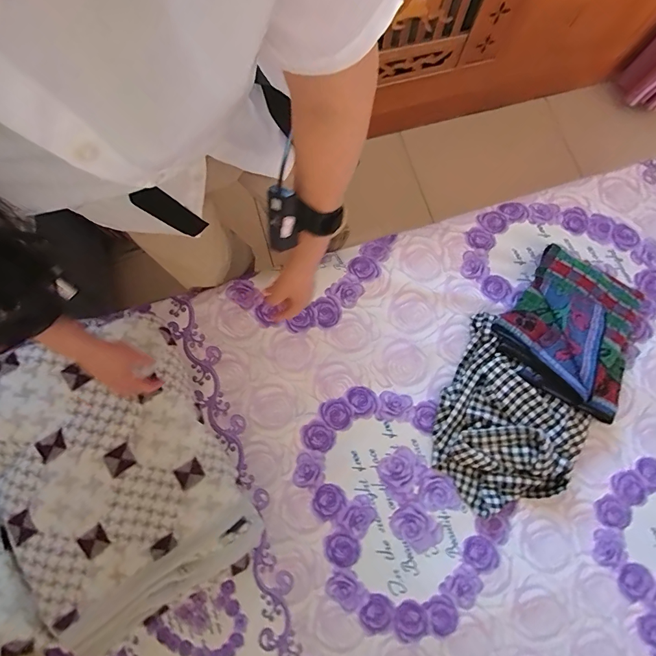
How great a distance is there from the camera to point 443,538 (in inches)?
29.44

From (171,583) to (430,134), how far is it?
2.289 meters

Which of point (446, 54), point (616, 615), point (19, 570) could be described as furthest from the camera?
point (446, 54)

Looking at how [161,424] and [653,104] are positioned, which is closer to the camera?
[161,424]

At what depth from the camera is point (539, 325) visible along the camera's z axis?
77.1 cm

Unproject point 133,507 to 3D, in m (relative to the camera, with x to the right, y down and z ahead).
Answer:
(-0.331, 0.306, 0.642)

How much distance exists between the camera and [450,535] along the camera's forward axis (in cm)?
75.0

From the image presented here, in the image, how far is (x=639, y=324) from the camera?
837mm

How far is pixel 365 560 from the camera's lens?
734mm

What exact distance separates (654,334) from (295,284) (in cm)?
81.7

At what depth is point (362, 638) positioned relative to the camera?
27.49 inches

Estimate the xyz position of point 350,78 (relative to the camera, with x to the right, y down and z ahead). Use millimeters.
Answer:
(19, -210, 318)

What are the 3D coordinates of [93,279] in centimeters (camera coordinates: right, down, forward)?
(-75.8, -15.8, 122.2)

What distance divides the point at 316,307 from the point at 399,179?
0.777 m

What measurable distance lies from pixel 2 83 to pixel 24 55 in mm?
16

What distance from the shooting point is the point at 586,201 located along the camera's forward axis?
89.0cm

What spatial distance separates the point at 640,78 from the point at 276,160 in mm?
1637

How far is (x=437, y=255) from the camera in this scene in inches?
33.75

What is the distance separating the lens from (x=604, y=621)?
28.21 inches

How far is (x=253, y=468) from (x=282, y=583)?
0.220 meters

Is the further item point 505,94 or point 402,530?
point 505,94

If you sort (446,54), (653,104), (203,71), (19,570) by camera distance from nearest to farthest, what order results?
(203,71)
(19,570)
(446,54)
(653,104)

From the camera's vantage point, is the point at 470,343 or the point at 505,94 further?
the point at 505,94
